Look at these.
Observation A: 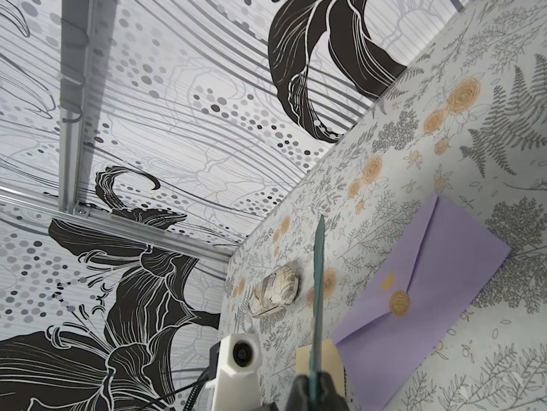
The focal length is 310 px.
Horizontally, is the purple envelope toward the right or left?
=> right
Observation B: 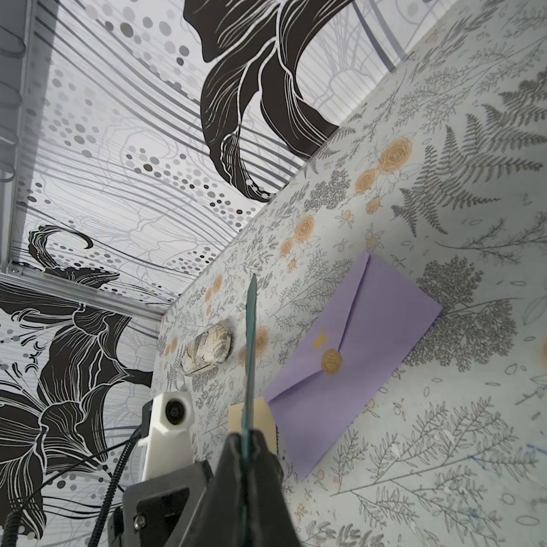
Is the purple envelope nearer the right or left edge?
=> right
